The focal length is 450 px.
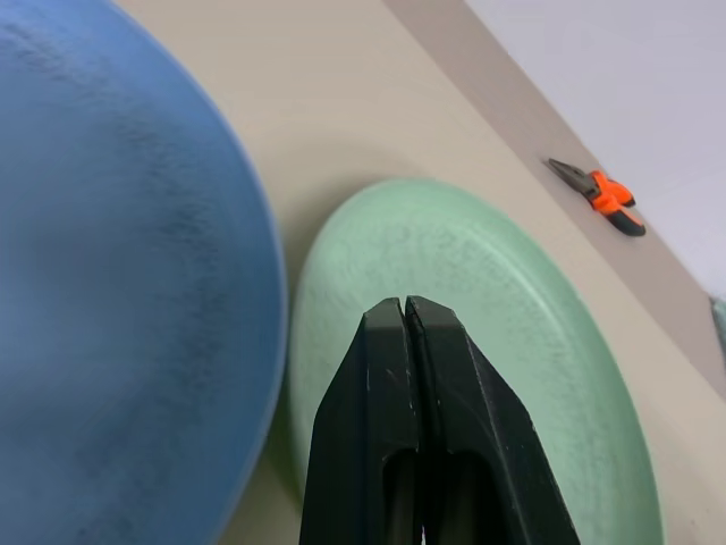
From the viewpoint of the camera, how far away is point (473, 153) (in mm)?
302

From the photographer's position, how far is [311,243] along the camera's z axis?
0.160 metres

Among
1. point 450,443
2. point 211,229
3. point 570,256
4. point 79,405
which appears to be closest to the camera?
point 450,443

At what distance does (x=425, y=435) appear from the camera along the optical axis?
65mm

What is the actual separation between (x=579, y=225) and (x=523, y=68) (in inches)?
8.50

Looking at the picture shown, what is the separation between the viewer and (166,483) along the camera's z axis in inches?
3.70

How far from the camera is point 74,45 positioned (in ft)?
0.412

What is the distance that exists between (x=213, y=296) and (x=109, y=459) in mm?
47

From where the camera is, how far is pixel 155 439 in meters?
0.099

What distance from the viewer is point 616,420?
0.723 feet

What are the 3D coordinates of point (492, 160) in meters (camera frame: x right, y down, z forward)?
(0.092, -0.082, 0.319)

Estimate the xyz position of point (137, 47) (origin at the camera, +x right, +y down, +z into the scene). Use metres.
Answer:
(-0.067, -0.068, 0.132)

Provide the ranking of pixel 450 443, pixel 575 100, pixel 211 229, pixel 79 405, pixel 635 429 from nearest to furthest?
pixel 450 443 < pixel 79 405 < pixel 211 229 < pixel 635 429 < pixel 575 100

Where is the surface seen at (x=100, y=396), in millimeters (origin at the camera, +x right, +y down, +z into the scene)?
(-61, 28, 103)

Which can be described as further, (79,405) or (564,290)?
(564,290)

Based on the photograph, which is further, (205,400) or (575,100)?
(575,100)

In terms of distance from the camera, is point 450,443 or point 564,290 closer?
point 450,443

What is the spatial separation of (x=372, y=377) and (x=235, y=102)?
13.9cm

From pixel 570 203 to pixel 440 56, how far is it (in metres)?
0.168

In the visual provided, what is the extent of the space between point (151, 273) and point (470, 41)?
1.316 feet

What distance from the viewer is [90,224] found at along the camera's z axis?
0.391ft

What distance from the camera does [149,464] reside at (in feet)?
0.312

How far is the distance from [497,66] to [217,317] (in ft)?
1.376
